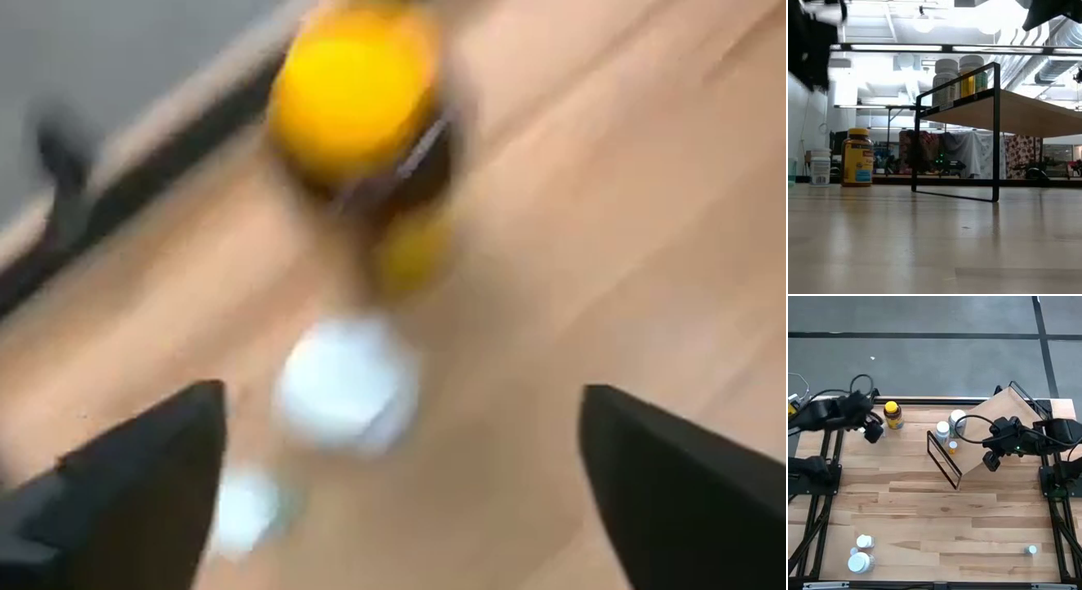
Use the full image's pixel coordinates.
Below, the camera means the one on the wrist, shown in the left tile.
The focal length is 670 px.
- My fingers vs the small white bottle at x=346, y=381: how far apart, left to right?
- left 1.4 centimeters
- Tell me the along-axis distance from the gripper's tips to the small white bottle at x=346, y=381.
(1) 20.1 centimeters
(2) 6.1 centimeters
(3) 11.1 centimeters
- (3)
